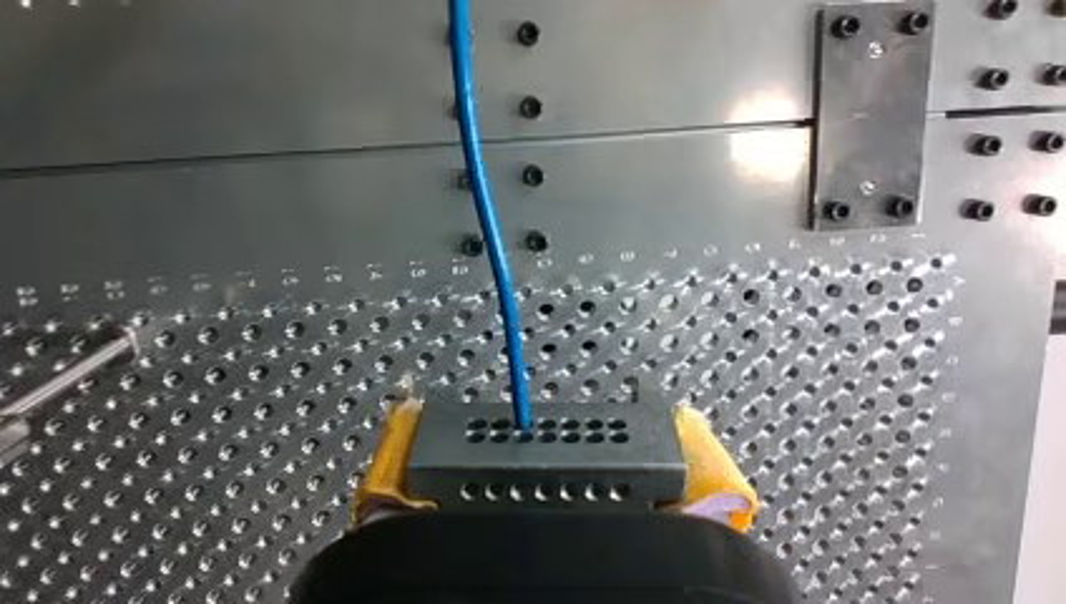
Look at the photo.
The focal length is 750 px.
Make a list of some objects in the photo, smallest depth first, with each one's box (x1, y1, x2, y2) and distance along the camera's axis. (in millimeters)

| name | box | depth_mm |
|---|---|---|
| gray metal plate | [0, 0, 1066, 169] | 328 |
| black screw | [515, 20, 541, 48] | 330 |
| black screw | [832, 15, 862, 38] | 332 |
| gray metal plate | [812, 3, 935, 232] | 338 |
| black screw | [518, 96, 543, 118] | 339 |
| black screw | [978, 68, 1011, 91] | 343 |
| black screw | [520, 164, 546, 186] | 347 |
| silver metal rod | [0, 335, 136, 415] | 348 |
| black screw | [825, 201, 852, 221] | 352 |
| black screw | [970, 136, 1003, 156] | 353 |
| black screw | [460, 234, 485, 257] | 353 |
| black screw | [887, 196, 918, 219] | 354 |
| black screw | [525, 232, 551, 252] | 355 |
| black screw | [963, 201, 996, 221] | 361 |
| black screw | [1023, 194, 1058, 216] | 361 |

